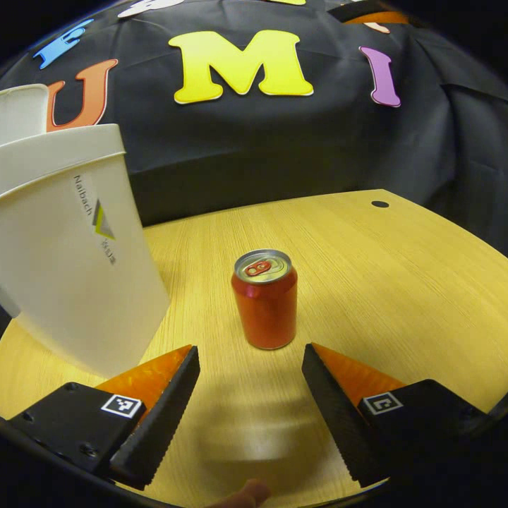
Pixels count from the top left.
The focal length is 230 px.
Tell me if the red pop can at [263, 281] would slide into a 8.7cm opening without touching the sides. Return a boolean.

True

